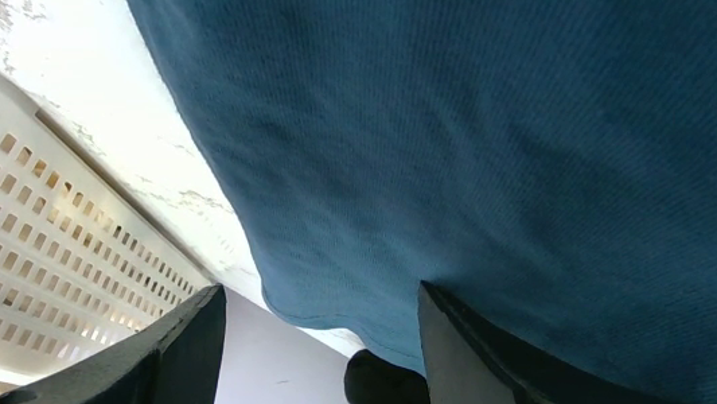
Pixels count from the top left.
Say how far the tool tip is from the white slotted plastic basket located at 26,267. Use a full sentence.
The white slotted plastic basket located at 26,267 is located 7 in from the end effector's fingertips.
the dark navy fabric t-shirt located at 483,98 less than 5.4 in from the end effector fingertips
Write 1 for yes and 0 for no.
1
